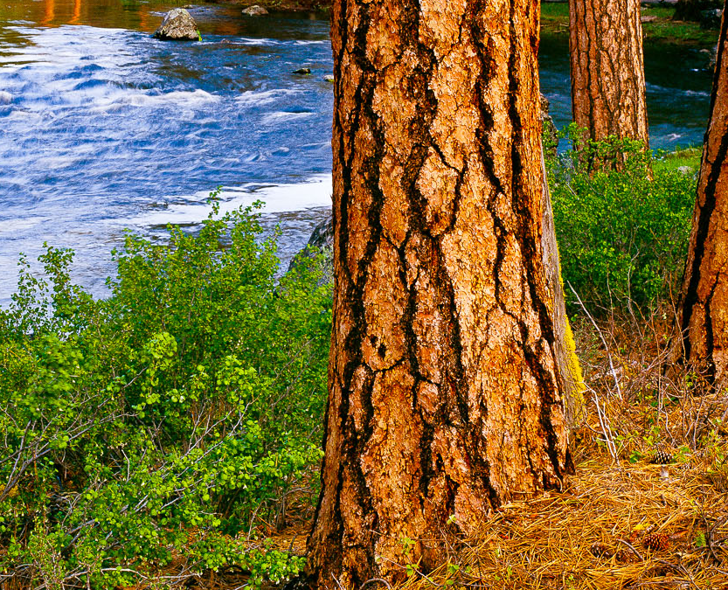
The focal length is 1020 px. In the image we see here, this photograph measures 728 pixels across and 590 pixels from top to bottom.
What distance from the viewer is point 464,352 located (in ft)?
9.52

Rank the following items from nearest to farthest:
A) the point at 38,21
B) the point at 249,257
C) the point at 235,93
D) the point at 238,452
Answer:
the point at 238,452 → the point at 249,257 → the point at 235,93 → the point at 38,21

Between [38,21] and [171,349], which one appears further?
[38,21]

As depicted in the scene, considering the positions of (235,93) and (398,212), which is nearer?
(398,212)

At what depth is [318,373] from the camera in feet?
14.5

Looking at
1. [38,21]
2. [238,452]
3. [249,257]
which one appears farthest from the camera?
[38,21]

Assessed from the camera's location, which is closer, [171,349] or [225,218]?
[171,349]

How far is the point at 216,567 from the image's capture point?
3.26 meters

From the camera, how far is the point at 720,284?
159 inches

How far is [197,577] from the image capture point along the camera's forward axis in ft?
11.5

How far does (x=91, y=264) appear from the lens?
951cm

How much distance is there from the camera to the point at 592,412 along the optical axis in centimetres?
344

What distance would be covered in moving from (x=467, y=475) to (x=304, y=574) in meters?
0.62

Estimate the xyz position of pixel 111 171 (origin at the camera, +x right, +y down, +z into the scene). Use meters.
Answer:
(-3.38, -1.64, 13.29)

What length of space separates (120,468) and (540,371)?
1907 millimetres

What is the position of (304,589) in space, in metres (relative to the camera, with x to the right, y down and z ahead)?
(-0.19, 0.88, 3.14)

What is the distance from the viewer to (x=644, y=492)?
3066 millimetres

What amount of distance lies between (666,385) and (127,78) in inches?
620

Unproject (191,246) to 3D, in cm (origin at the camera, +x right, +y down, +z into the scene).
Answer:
(-83, -23, 484)

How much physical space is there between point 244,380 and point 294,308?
98 centimetres

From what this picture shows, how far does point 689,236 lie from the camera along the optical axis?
5.18m

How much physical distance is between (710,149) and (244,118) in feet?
41.4

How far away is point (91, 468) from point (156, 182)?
31.8ft
